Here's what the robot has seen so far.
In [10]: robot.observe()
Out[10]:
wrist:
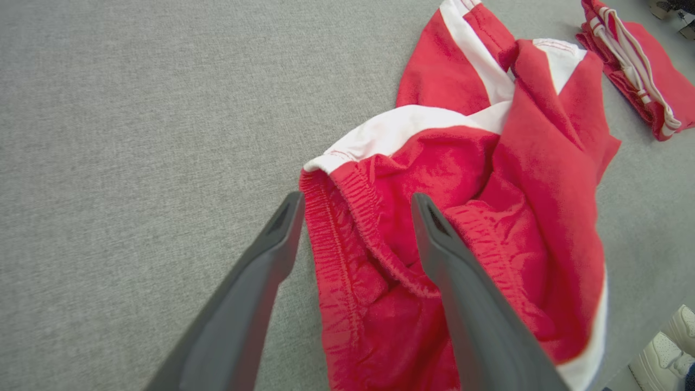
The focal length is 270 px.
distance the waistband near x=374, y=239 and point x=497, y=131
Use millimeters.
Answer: 111 millimeters
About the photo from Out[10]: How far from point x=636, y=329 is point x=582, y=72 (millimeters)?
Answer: 207 millimeters
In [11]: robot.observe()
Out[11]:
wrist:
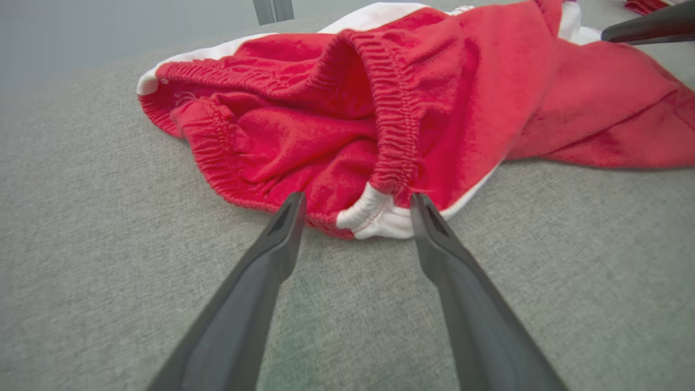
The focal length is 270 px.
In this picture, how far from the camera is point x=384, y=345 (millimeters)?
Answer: 95 millimeters
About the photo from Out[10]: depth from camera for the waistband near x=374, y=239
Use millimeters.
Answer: 129 millimeters
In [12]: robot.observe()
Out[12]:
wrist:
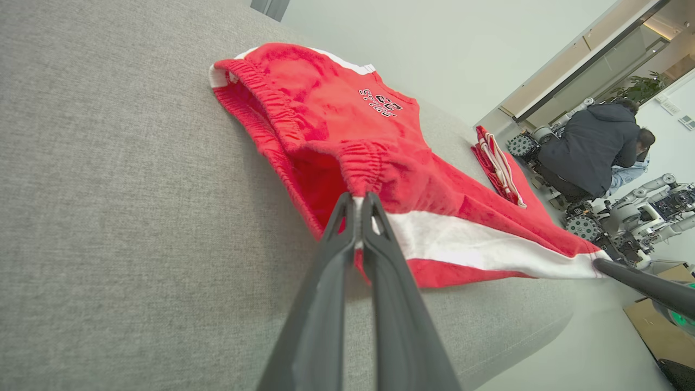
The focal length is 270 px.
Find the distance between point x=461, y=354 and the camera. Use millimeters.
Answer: 226 millimeters
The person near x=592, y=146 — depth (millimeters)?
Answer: 1741 millimeters
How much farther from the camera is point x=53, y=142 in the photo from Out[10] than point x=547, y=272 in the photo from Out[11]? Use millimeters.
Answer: 33 millimeters
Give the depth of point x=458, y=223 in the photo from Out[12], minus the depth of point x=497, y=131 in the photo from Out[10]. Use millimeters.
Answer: 53 millimeters
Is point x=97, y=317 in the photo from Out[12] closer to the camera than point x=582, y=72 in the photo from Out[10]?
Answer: Yes
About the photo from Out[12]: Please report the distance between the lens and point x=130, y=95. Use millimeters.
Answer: 166 millimeters
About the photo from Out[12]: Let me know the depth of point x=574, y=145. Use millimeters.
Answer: 1813 millimeters
